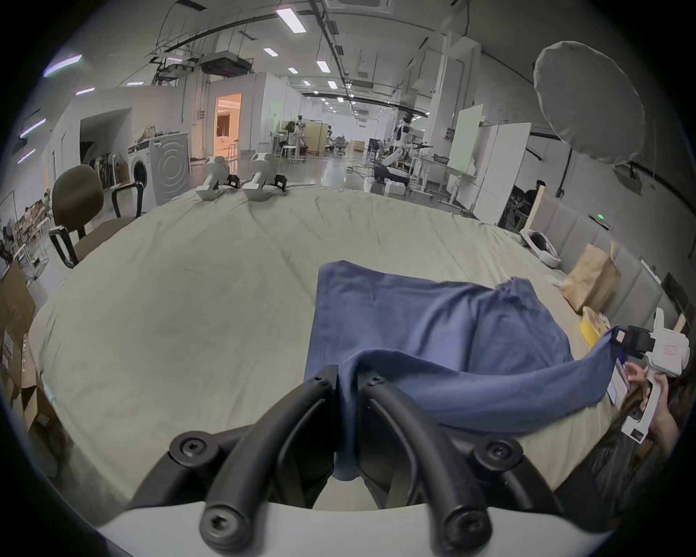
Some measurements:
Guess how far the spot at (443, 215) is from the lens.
about 0.896 metres
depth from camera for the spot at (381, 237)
about 0.554 metres
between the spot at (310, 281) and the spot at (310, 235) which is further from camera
the spot at (310, 235)
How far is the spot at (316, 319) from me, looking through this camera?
about 0.281 metres
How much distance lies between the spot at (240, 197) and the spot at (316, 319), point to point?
about 0.668 metres
